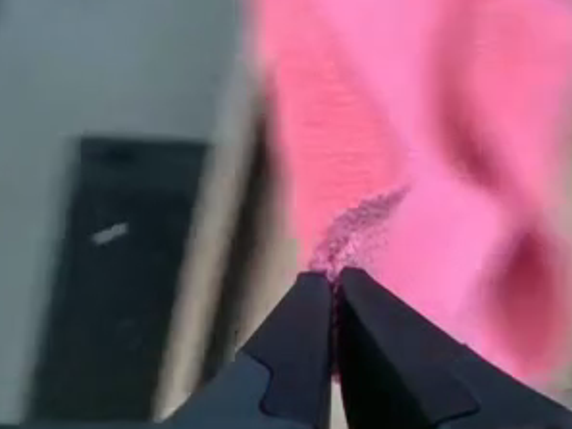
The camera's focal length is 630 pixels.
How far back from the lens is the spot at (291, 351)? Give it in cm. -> Close to 7.5 cm.
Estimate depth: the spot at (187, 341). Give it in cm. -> Close to 43.2 cm.
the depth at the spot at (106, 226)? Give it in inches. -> Its depth is about 31.7 in.
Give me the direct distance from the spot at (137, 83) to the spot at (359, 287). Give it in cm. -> It comes to 153.3 cm.
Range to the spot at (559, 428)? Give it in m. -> The depth is 0.039 m.
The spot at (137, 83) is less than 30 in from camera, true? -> No
